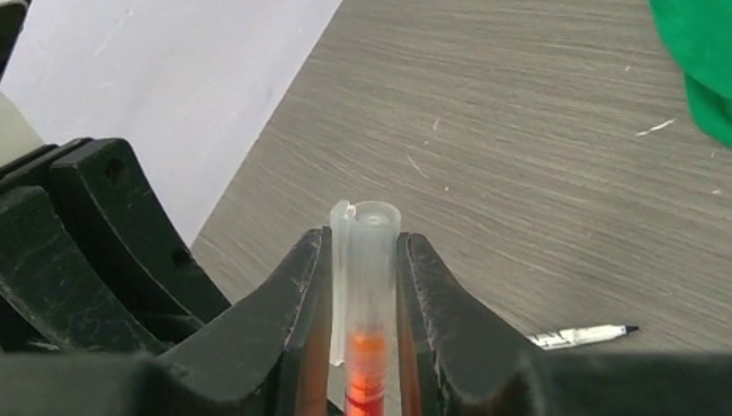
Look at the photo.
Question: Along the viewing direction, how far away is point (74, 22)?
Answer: Approx. 64.7 cm.

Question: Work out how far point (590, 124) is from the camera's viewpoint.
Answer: Approx. 45.3 cm.

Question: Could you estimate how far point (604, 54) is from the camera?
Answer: Approx. 47.0 cm.

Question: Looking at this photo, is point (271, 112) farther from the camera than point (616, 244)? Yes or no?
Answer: Yes.

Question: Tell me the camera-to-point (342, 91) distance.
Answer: Approx. 66.8 cm.

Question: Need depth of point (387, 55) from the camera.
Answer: Approx. 64.2 cm.

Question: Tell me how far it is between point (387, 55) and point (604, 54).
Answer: Approx. 23.0 cm.

